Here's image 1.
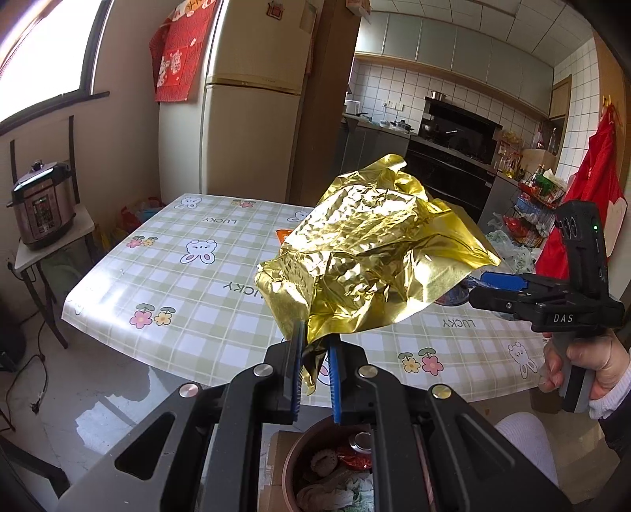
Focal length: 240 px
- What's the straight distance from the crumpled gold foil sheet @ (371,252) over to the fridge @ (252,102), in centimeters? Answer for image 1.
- 88.2cm.
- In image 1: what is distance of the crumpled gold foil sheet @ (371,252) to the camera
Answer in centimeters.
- 10.1cm.
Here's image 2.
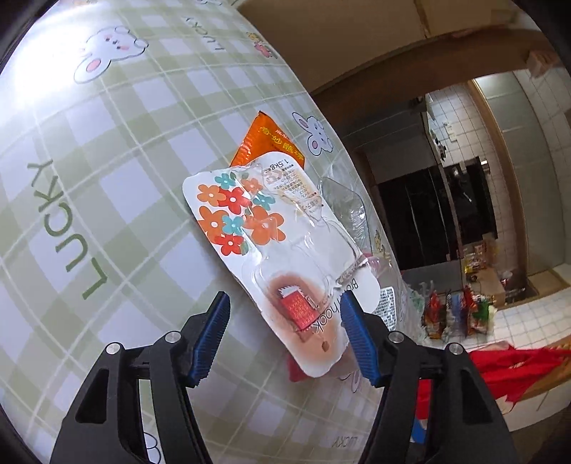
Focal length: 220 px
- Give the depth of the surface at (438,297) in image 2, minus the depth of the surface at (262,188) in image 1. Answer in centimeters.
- 47.4cm.
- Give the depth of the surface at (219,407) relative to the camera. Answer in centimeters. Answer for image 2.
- 11.8cm.
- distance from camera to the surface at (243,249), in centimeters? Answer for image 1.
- 51.5cm.
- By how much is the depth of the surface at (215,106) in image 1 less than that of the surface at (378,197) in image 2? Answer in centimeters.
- 140.9cm.
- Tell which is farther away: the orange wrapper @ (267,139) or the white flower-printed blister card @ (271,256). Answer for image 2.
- The orange wrapper.
